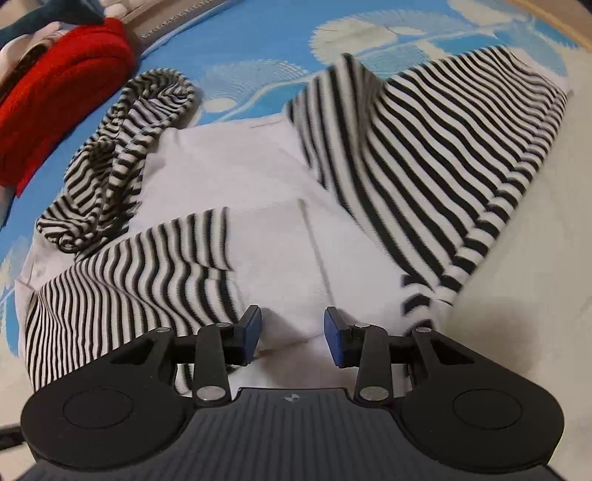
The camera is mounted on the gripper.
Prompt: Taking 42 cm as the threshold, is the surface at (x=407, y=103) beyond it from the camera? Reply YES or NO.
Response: NO.

